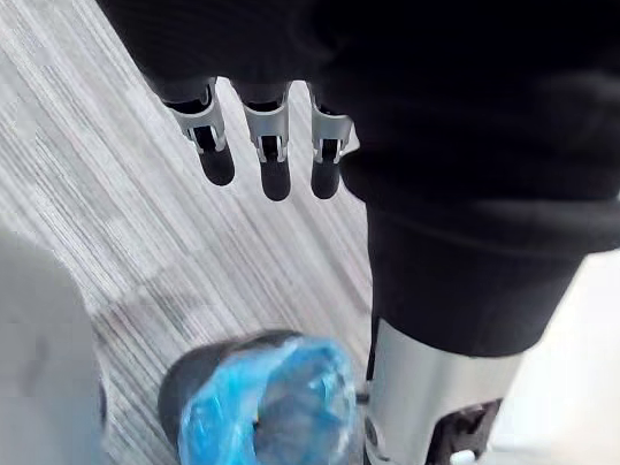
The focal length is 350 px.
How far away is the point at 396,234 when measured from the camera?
0.218 ft

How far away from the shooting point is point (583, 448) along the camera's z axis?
42.3 centimetres

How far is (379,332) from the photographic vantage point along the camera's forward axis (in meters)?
0.077

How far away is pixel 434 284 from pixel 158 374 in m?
0.587

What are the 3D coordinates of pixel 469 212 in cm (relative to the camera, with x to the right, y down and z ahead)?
(2.6, -0.3, 5.5)

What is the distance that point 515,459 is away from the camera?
1.487 feet

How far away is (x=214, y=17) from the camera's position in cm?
6.6

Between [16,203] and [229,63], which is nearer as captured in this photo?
[229,63]

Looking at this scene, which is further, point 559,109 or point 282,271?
point 282,271

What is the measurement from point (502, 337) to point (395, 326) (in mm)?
21

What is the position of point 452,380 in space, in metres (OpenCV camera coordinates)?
(0.030, 0.031, 0.069)

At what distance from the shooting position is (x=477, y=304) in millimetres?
62

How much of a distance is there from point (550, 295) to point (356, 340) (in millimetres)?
700

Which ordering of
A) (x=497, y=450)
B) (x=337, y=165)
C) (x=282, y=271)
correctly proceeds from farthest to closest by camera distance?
(x=282, y=271)
(x=497, y=450)
(x=337, y=165)

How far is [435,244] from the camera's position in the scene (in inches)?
2.39

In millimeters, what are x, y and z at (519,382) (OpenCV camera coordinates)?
(318, 228, 499)

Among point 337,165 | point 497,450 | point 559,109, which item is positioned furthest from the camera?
point 497,450

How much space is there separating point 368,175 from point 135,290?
0.572 m

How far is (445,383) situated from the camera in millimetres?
70

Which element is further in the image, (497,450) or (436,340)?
(497,450)

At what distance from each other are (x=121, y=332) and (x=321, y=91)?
56.8cm

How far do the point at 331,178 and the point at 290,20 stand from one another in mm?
102

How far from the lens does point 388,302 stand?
0.073 metres
